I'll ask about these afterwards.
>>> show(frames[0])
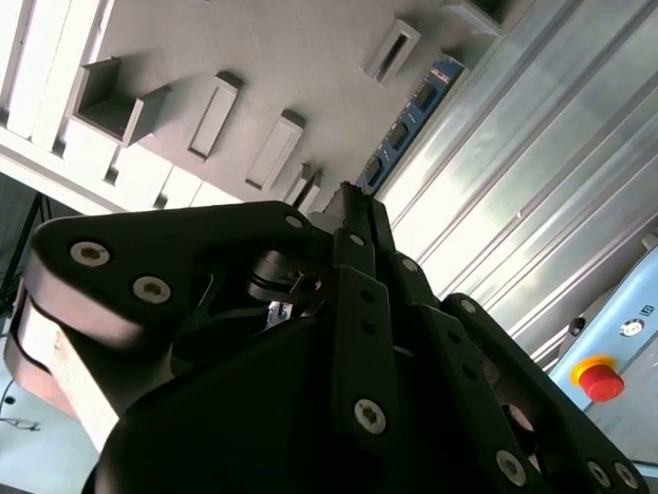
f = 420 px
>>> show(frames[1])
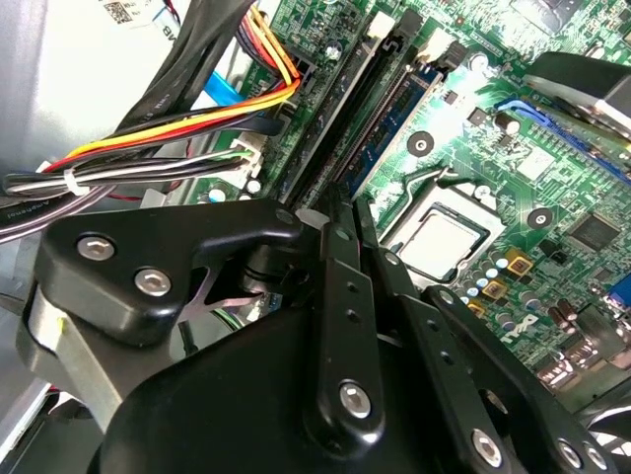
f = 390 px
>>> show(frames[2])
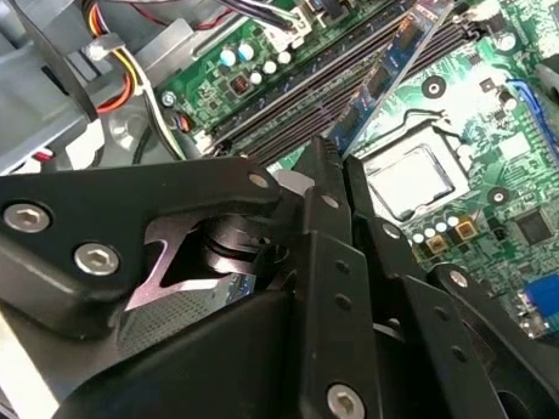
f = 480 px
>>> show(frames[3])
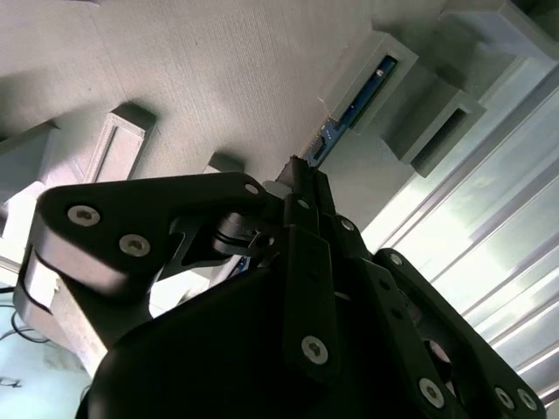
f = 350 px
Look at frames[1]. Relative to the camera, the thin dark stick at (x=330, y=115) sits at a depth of 14 centimetres.
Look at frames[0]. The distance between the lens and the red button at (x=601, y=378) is 32 centimetres.
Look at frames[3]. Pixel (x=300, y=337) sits 7 centimetres from the camera.
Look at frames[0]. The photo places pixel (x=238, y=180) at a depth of 30 centimetres.
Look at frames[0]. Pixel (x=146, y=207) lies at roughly 32 centimetres from the camera.
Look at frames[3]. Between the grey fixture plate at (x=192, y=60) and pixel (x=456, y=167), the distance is 14 centimetres.
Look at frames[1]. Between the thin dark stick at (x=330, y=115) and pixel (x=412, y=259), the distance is 9 centimetres.
